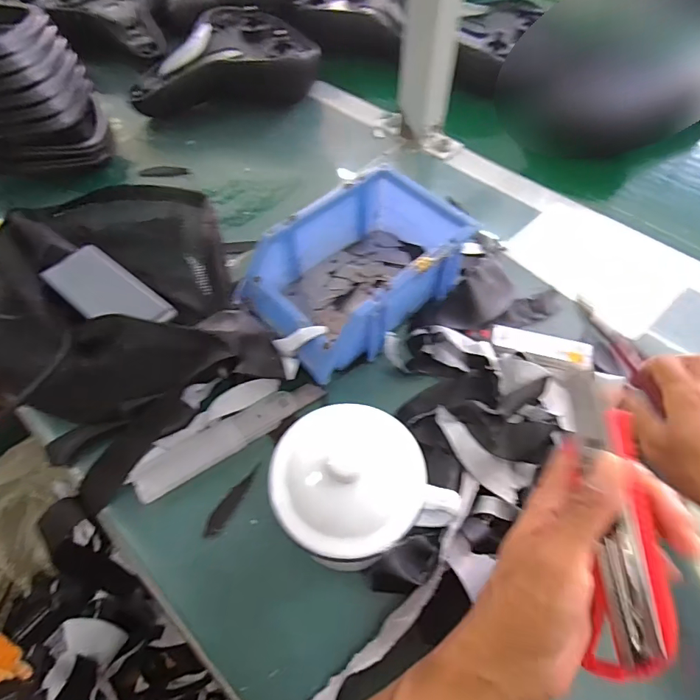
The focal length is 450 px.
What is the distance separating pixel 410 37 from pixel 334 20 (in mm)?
313

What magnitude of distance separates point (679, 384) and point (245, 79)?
60.5 cm

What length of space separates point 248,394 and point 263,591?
0.460 feet

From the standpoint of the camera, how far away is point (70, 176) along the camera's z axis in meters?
0.583

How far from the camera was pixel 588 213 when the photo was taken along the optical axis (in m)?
0.480

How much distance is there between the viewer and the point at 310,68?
59.7 centimetres

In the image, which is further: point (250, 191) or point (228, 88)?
point (228, 88)

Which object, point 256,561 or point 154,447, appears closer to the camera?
point 256,561

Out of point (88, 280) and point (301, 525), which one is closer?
point (301, 525)

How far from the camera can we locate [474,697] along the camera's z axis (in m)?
0.214

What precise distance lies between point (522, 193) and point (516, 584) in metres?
0.447

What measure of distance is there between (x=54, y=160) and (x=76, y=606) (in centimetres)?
57.7

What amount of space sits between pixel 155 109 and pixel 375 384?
50.7 centimetres

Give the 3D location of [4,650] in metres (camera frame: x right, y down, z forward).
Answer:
(-0.374, 0.325, 0.496)

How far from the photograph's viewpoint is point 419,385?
0.381 m

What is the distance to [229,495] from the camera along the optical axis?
1.078 ft

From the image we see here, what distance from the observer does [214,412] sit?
35.5 cm

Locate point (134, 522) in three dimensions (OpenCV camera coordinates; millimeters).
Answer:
(-152, 121, 320)

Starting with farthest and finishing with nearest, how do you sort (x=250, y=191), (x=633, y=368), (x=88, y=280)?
1. (x=250, y=191)
2. (x=88, y=280)
3. (x=633, y=368)

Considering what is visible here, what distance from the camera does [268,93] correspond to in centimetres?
62.0

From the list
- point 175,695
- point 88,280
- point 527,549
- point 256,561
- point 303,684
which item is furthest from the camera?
point 175,695

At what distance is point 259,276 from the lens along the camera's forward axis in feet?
1.257

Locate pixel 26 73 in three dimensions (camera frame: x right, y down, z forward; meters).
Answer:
(-0.346, -0.296, 0.477)
